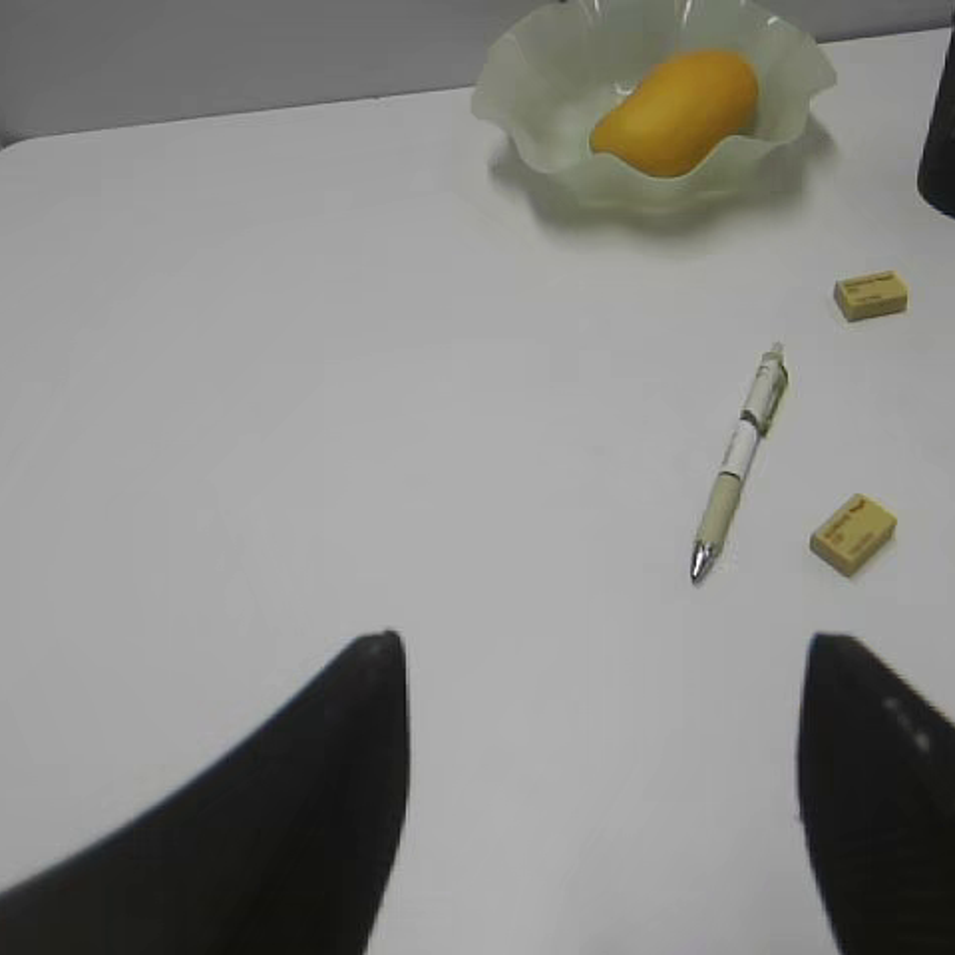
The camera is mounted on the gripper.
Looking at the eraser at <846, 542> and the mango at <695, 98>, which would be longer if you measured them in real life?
mango
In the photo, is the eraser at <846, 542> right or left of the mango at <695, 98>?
right
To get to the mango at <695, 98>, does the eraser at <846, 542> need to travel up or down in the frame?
up
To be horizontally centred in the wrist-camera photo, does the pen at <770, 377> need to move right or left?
left
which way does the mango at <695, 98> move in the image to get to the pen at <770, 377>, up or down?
down
